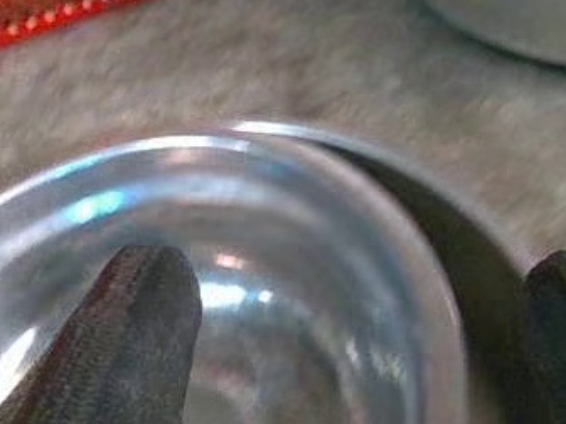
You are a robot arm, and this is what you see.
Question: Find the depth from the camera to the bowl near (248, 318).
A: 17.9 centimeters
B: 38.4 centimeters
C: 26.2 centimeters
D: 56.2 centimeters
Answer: A

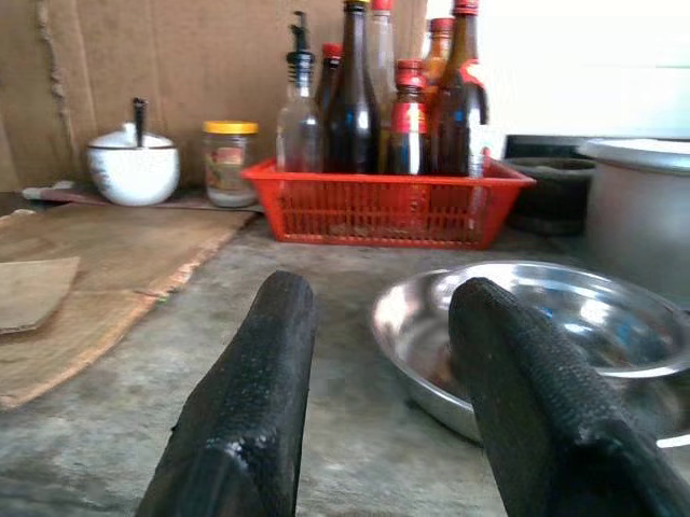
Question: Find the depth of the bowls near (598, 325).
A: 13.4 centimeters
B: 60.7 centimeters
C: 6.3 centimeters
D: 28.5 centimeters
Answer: D

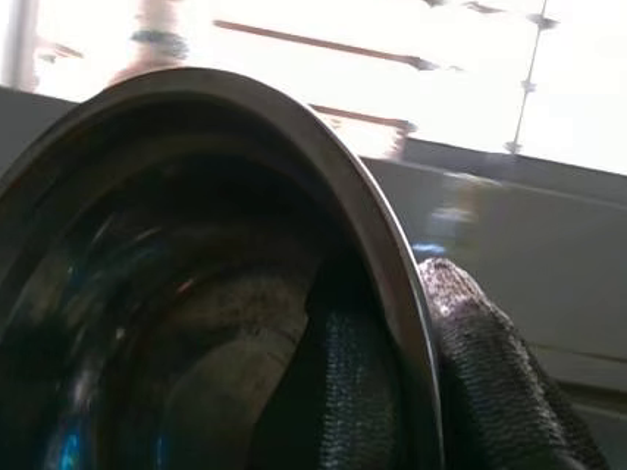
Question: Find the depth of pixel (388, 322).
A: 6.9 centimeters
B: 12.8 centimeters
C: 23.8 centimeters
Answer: A

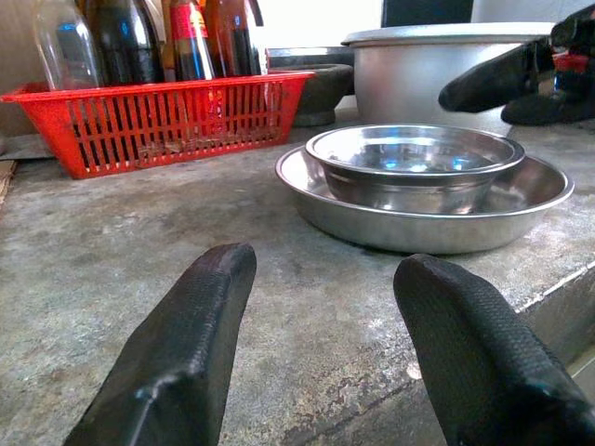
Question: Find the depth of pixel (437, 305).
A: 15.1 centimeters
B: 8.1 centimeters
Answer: B

